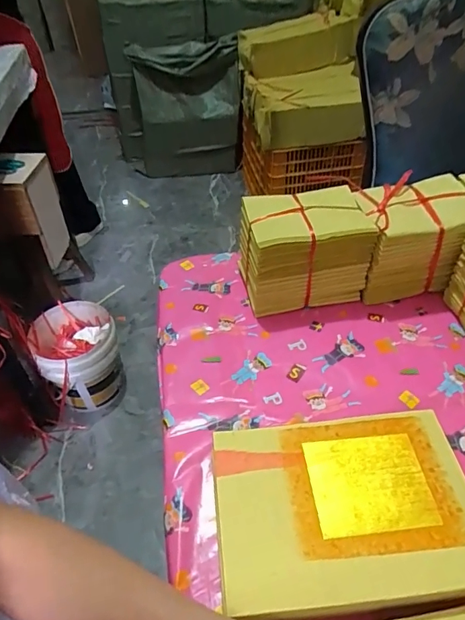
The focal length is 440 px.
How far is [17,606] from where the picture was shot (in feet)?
1.01

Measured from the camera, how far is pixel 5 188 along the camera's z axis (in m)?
1.23

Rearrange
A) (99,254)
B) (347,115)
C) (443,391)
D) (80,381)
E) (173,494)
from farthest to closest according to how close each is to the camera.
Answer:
(99,254) > (347,115) > (80,381) > (443,391) > (173,494)

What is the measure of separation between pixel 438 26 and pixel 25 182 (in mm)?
1106

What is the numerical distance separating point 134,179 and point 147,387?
144.1cm

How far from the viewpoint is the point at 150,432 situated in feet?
4.48

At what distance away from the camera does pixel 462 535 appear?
38.1cm

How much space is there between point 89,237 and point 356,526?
1904 millimetres

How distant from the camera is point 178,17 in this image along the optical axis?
225.4 centimetres

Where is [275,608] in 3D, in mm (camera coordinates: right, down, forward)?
(33, 233, 346)

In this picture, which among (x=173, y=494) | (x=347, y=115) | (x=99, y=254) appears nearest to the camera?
(x=173, y=494)

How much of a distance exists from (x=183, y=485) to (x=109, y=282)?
1.56 m

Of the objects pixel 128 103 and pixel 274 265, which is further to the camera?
pixel 128 103

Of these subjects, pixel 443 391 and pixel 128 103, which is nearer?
pixel 443 391

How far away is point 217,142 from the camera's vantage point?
7.350 feet

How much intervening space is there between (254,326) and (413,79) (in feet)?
2.77

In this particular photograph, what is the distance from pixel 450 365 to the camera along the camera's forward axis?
1.888 feet

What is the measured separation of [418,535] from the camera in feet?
1.25

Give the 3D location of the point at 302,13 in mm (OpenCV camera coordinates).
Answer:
(294, -1243, 1854)

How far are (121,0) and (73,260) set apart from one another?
144.5cm

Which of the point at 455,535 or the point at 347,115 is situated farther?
the point at 347,115

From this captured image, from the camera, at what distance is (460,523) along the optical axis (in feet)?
1.27

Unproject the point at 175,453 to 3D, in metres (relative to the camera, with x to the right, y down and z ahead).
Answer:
(-0.065, 0.162, 0.500)
